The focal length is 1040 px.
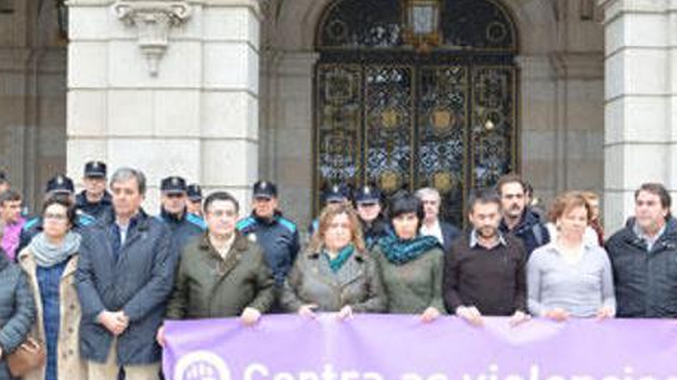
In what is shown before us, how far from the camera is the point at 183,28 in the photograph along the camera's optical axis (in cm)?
1088

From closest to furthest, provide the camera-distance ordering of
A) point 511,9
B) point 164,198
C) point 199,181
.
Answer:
point 164,198 → point 199,181 → point 511,9

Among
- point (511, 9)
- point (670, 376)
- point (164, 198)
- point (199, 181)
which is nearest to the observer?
point (670, 376)

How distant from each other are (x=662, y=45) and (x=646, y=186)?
5147mm

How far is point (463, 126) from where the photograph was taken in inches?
655

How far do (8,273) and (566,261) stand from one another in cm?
320

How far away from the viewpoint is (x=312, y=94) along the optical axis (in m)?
16.6

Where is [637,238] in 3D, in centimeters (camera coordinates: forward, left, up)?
(628, -183, -30)

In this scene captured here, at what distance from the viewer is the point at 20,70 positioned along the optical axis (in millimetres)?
16577

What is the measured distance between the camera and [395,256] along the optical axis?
6.26 meters

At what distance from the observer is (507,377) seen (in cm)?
590

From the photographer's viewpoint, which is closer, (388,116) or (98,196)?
(98,196)

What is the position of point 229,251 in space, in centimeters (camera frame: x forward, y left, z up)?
(613, 63, -36)

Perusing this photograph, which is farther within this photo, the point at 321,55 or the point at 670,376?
the point at 321,55

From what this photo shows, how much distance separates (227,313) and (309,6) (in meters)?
10.9

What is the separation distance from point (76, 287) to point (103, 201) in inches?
85.2

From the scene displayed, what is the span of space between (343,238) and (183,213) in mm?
2089

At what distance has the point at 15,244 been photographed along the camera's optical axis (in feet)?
26.1

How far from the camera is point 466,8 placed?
1678cm

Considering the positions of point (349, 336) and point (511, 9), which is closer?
point (349, 336)

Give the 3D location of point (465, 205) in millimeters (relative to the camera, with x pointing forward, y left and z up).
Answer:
(16458, -2019, -248)

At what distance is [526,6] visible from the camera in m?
16.4

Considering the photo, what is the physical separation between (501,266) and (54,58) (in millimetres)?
12175
